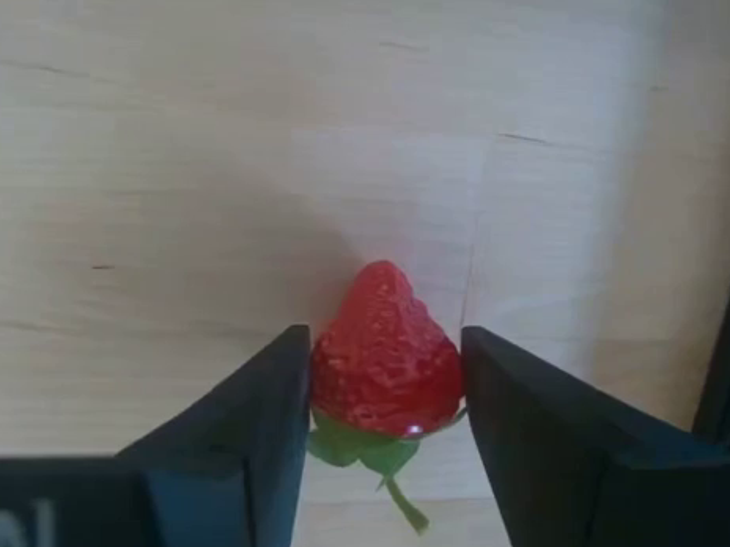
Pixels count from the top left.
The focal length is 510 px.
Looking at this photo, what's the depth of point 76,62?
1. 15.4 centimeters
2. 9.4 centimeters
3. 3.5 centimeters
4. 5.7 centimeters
2.
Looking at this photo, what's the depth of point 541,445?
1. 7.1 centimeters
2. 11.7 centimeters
1.
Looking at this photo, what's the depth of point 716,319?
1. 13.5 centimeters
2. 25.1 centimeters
1.
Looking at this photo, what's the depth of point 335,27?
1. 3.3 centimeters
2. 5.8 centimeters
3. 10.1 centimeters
3.
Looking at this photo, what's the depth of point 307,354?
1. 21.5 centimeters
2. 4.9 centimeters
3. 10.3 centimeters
3.
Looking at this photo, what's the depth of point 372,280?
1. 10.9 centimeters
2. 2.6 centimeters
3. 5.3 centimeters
1.
